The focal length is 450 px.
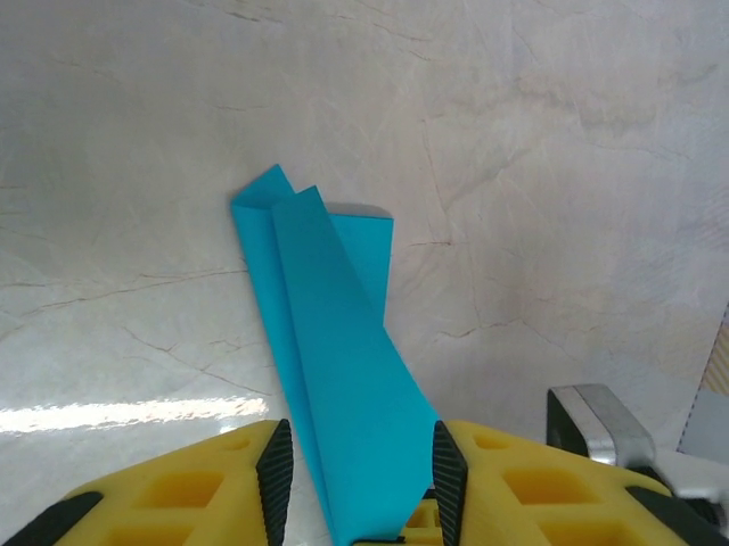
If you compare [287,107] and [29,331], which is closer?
[29,331]

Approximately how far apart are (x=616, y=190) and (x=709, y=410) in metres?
0.429

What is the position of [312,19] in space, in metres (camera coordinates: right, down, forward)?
(-0.015, -0.085, 0.148)

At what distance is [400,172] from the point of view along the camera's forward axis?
18.5 cm

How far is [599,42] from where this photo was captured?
0.243m

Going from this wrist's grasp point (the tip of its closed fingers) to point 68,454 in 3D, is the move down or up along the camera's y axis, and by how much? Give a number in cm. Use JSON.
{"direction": "down", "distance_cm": 2.0}

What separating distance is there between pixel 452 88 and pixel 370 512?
177mm

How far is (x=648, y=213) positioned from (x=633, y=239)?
2.5cm

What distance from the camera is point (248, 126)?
0.474 ft

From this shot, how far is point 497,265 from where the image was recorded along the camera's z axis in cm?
23.8

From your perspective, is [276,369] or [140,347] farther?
[276,369]

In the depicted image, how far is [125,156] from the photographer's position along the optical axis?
0.414 feet

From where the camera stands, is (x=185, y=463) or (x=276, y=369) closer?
(x=185, y=463)

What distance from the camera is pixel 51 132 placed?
11.5cm

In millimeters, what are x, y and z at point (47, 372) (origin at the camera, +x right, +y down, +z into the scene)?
(-90, 28, 128)

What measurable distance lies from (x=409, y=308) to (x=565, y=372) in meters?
0.169

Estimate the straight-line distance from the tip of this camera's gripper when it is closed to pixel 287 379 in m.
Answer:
0.085

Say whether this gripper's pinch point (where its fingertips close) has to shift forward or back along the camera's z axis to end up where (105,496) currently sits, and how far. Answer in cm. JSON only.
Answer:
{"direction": "back", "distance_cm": 3.2}

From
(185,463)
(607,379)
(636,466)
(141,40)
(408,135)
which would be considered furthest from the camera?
(607,379)

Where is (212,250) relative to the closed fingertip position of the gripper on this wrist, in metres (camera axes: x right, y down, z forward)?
(-0.049, -0.043, 0.055)

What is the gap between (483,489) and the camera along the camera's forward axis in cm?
6.2

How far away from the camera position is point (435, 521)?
19.1 cm

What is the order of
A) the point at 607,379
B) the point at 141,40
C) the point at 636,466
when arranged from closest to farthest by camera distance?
the point at 141,40, the point at 636,466, the point at 607,379

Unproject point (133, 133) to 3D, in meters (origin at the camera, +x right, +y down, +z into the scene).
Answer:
(-0.064, -0.040, 0.126)

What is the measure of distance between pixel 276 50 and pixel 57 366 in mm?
117

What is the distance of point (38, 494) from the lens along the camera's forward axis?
0.134 metres

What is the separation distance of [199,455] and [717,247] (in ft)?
1.734
